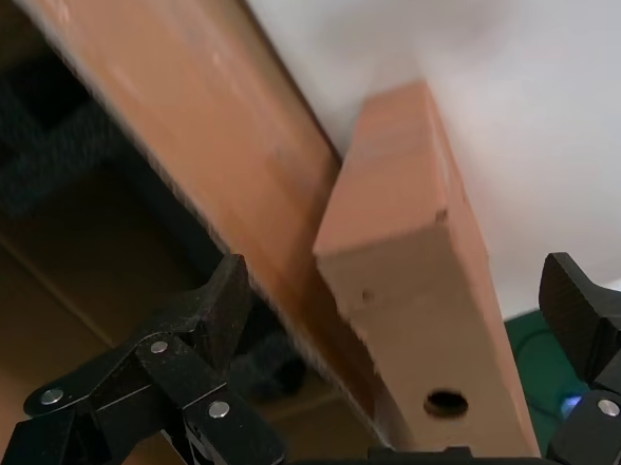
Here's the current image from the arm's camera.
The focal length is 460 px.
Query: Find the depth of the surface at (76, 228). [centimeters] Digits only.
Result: 50.5
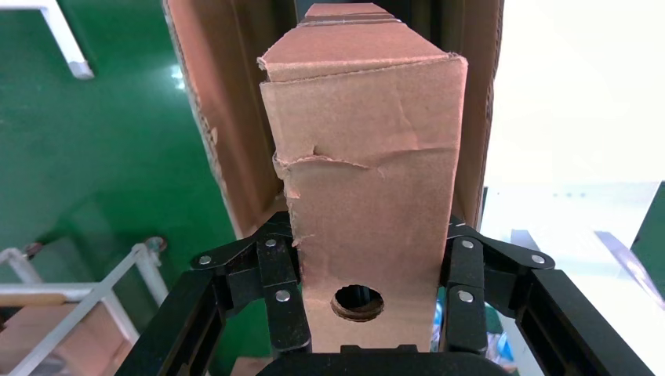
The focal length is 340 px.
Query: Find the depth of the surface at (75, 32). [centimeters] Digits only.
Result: 113.4
